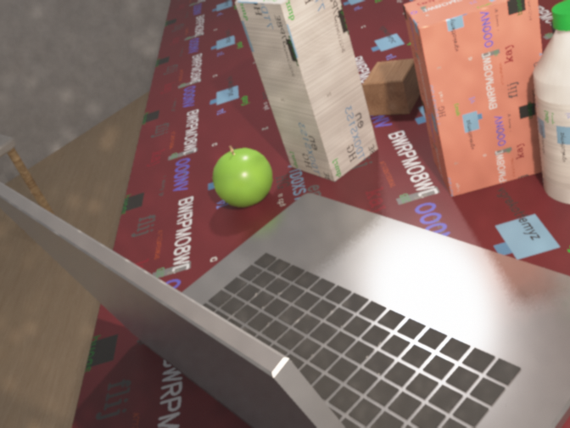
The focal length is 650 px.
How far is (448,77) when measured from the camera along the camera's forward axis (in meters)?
0.549

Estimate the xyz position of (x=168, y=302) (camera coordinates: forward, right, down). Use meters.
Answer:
(0.257, -0.046, 0.035)

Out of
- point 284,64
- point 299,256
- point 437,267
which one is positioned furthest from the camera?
point 284,64

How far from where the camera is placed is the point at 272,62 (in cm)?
65.9

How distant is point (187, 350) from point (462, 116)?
0.347 m

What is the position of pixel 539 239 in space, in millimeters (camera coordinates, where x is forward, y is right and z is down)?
(534, 210, 21)

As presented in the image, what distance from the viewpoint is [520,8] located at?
1.704ft

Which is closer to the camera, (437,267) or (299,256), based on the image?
(437,267)

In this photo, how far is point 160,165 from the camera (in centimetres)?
86.6

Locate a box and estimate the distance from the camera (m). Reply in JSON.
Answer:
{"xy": [477, 87], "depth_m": 0.556}

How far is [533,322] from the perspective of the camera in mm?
451

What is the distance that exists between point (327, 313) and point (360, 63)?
52.5cm

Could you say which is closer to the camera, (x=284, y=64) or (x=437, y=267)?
(x=437, y=267)

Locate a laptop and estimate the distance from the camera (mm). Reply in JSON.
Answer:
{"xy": [356, 321], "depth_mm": 502}

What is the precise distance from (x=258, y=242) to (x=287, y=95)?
0.160 m

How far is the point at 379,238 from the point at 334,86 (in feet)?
0.581

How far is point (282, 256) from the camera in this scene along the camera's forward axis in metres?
0.601

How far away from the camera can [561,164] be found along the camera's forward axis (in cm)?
53.9

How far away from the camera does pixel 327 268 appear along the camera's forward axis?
0.566 metres
